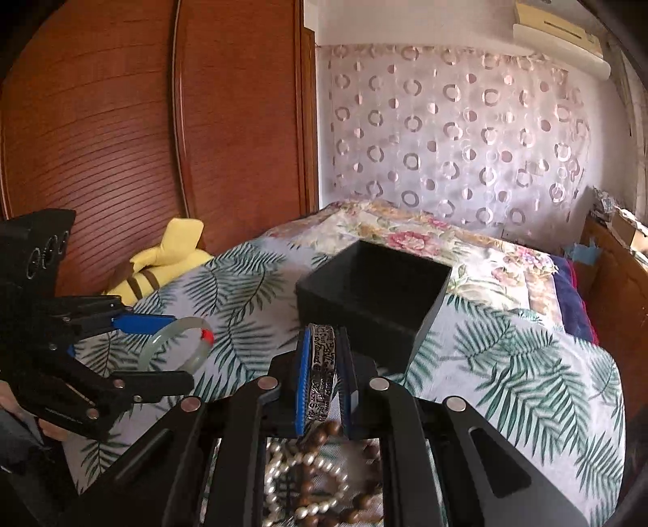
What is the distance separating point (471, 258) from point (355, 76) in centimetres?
180.6

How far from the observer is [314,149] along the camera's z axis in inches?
83.46

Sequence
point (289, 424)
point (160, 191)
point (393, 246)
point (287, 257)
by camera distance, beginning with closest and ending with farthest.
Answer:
point (289, 424) < point (287, 257) < point (160, 191) < point (393, 246)

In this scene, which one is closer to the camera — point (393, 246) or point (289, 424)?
point (289, 424)

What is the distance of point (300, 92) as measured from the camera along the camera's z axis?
42.53 inches

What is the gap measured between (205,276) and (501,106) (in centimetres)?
209.5

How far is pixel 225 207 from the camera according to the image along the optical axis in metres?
0.98

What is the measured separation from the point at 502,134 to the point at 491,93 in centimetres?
34.0

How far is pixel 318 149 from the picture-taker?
2189mm

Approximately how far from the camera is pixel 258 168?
106.6 centimetres

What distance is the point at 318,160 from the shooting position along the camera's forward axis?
222.8 centimetres

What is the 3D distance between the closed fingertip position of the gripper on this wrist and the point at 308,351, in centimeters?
3.0

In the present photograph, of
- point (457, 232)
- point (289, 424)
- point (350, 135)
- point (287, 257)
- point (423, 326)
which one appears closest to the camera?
point (289, 424)

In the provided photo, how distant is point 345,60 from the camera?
1600 mm

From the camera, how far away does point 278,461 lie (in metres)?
0.14

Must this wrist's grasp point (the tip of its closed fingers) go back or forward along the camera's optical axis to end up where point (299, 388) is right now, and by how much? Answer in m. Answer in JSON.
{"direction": "back", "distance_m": 0.051}

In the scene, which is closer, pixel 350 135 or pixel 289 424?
pixel 289 424

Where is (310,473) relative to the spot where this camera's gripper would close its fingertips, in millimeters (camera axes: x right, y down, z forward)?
(-10, 101, 2)

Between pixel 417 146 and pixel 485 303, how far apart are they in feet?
5.02

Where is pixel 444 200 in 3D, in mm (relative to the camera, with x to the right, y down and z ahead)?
(991, -593, 1813)

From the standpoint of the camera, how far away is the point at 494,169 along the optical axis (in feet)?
4.76

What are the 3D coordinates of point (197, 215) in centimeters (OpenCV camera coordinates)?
(-49.0, -22.6, 86.9)

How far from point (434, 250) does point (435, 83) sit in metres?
1.45

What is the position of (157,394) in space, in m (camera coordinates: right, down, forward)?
(-0.095, 0.069, 0.107)

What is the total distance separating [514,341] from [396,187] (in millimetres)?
1992

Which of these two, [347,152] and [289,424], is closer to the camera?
[289,424]

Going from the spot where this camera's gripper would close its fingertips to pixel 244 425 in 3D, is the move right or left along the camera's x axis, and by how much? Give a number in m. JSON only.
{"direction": "left", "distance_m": 0.023}
